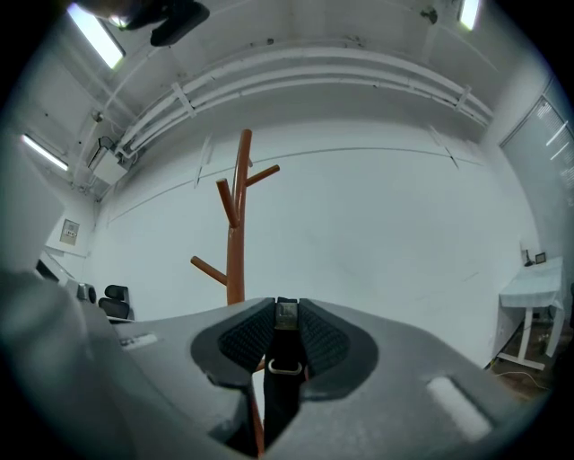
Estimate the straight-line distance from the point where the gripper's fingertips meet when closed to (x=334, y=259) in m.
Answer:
0.589

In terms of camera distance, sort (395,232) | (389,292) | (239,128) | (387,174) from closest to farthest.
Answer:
(389,292) → (395,232) → (387,174) → (239,128)

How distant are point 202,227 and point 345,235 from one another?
2.872 feet

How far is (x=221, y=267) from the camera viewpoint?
707 millimetres

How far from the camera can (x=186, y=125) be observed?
1.424m

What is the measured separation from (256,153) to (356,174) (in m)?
0.744

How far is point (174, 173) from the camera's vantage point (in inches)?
42.41

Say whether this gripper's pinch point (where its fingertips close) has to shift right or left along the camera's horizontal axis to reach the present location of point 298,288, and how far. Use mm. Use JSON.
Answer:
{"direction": "right", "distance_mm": 56}

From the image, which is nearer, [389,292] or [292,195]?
[389,292]

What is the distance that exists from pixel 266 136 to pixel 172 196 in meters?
0.977

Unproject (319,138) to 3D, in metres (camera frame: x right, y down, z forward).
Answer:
(0.243, -0.700, 0.913)

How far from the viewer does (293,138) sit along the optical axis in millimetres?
950

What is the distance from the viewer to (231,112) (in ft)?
4.238

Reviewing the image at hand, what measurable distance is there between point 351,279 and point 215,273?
0.594 metres

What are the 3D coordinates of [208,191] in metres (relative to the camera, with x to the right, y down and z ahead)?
(-0.586, -0.282, 0.897)

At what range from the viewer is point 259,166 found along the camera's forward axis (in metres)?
0.896

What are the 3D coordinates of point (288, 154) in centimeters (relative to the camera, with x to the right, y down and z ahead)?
(0.2, -53.4, 89.3)

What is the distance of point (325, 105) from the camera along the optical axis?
1.093m

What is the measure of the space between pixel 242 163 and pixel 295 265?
0.511 metres

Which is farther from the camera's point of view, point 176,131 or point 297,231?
point 176,131

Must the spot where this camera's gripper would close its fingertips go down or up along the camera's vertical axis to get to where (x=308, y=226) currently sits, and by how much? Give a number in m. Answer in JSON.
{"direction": "up", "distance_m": 0.070}

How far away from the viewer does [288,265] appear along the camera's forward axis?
662 millimetres

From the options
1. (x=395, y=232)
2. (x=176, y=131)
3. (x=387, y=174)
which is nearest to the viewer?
(x=395, y=232)

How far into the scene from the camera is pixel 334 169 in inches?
31.52

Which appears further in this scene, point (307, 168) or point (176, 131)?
point (176, 131)

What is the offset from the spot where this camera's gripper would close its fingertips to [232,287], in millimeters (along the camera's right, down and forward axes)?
(-88, 45, 107)

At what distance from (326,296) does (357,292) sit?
0.488 feet
